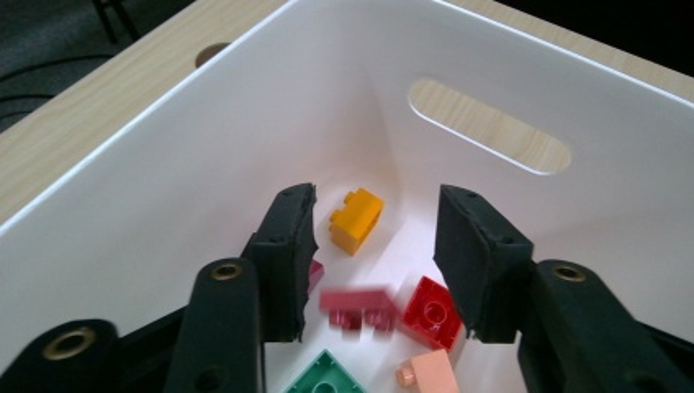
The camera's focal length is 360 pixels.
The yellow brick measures 1 in across.
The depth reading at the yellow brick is 9 in.
